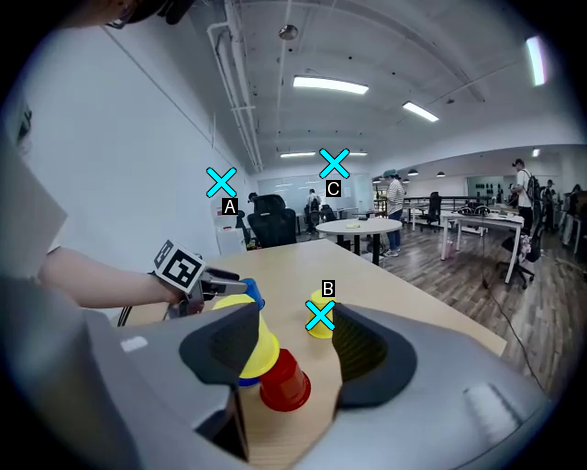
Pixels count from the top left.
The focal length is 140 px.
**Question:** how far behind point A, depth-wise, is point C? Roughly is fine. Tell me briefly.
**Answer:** Taking point A as the reference, point C is farther away by 3.0 metres.

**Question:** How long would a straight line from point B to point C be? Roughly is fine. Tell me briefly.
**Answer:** Measured in 3D, the distance from point B to point C is 5.9 metres.

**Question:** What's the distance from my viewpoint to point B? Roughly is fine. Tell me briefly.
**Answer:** The z-distance from the camera to point B is 0.2 metres.

